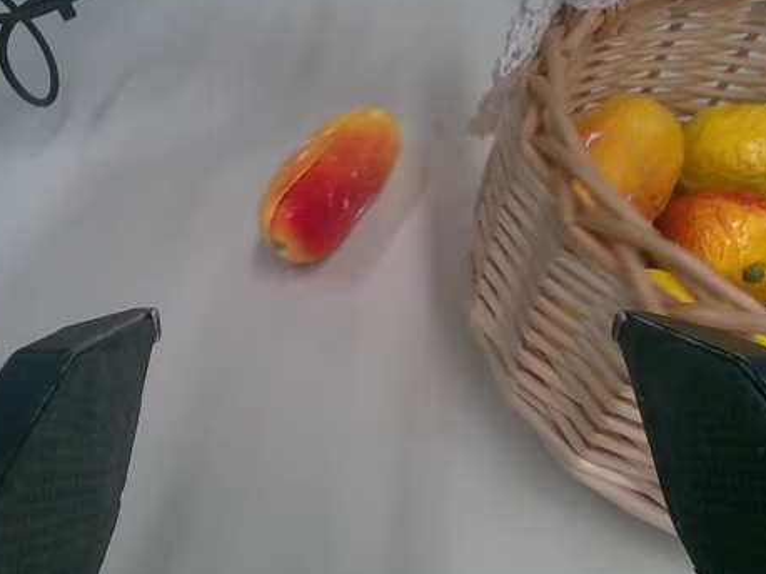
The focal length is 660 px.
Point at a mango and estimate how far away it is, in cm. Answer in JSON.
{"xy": [319, 194], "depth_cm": 30.1}
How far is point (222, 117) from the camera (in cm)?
41.3
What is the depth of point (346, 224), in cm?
31.3
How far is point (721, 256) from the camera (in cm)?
25.4
